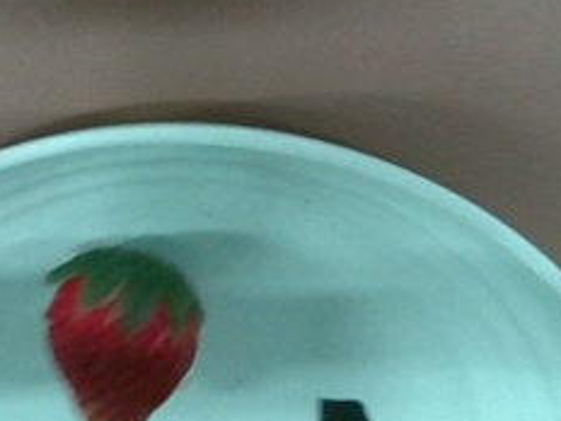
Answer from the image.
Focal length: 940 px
If the strawberry @ column 126, row 318 stays put, which way does the pale mint plate @ column 356, row 281 go to reach it, right or left?
Answer:
left
Is the strawberry @ column 126, row 318 narrow enough to fit between gripper fingers opened all the way to 5 cm?
Answer:
yes
